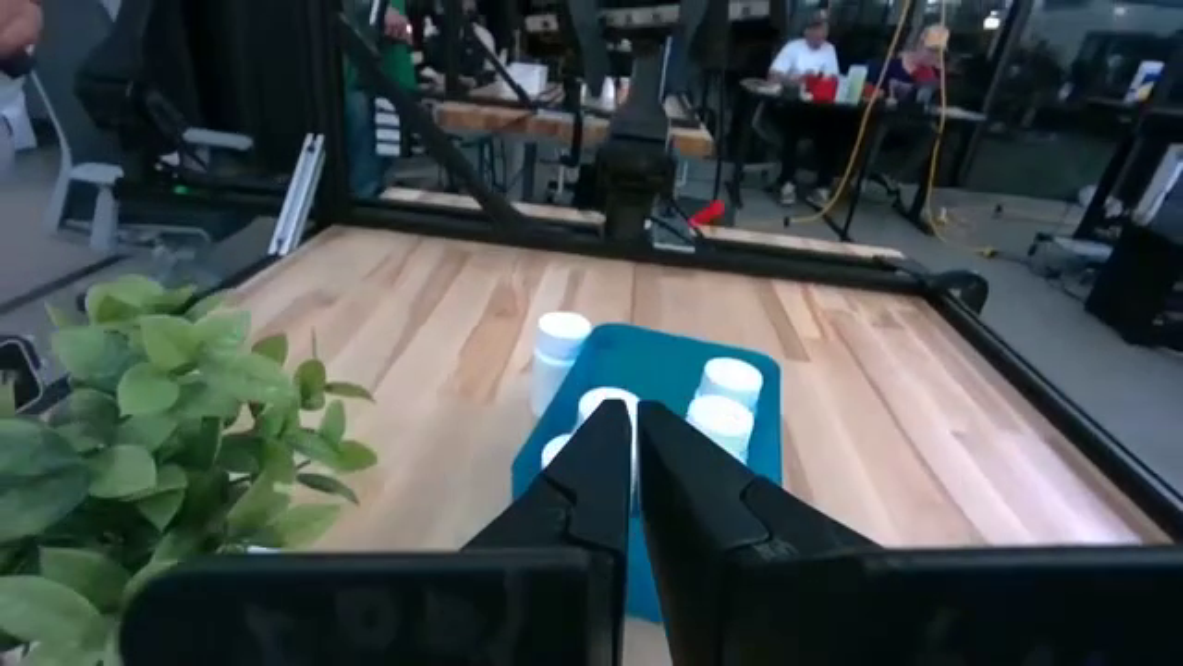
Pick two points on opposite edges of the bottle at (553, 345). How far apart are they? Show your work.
True size ≈ 6.2 cm
Edge pixels: (530, 390), (571, 313)
Size in pixels = √((571 - 530)² + (390 - 313)²) = 87 px
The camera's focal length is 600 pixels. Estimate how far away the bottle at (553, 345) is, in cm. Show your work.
Depth = focal length × true size / size in pixels = 600 × 6.2 / 87 = 42.8 cm
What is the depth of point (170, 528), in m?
0.190
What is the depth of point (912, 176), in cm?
436.6
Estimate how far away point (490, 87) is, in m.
1.846
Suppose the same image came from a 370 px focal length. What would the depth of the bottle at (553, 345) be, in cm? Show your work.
Depth = focal length × true size / size in pixels = 370 × 6.2 / 87 = 26.4 cm
